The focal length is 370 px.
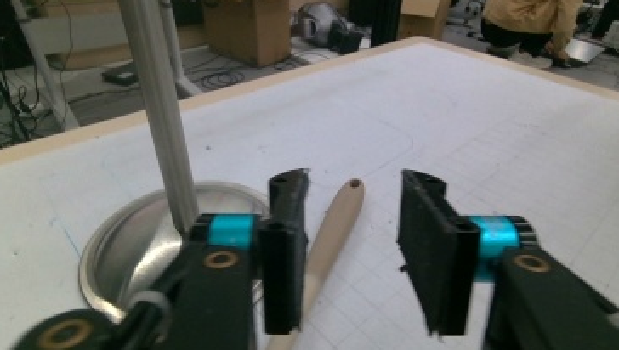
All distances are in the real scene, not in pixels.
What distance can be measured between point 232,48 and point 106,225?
2.39 meters

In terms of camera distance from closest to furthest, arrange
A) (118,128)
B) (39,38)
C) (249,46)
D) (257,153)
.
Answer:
(257,153) → (118,128) → (39,38) → (249,46)

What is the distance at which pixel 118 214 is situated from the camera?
29.0 cm

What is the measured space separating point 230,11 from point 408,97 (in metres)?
2.12

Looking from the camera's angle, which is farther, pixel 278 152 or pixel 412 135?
pixel 412 135

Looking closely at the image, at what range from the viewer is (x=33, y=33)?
1554mm

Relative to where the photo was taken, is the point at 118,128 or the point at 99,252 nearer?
the point at 99,252

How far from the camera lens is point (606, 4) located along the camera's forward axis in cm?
300.1

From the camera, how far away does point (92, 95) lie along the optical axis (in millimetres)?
1952

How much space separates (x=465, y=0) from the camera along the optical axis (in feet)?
12.21

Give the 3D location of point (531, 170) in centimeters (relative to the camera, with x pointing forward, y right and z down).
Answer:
(36.6, 22.4, -0.4)

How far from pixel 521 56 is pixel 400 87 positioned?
2.79m

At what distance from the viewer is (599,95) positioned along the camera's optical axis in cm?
53.5

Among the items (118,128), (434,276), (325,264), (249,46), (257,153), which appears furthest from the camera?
(249,46)

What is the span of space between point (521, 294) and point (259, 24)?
240.0 cm

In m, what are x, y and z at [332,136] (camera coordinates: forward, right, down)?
(0.413, 0.026, -0.042)

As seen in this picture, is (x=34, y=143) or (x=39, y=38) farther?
(x=39, y=38)

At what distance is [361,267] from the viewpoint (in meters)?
0.26

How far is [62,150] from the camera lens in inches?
14.76

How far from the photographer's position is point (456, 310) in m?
0.08

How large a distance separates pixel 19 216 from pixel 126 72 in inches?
82.97

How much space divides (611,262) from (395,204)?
0.17m

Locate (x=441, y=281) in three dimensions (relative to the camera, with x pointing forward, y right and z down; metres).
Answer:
(0.076, 0.028, 0.022)
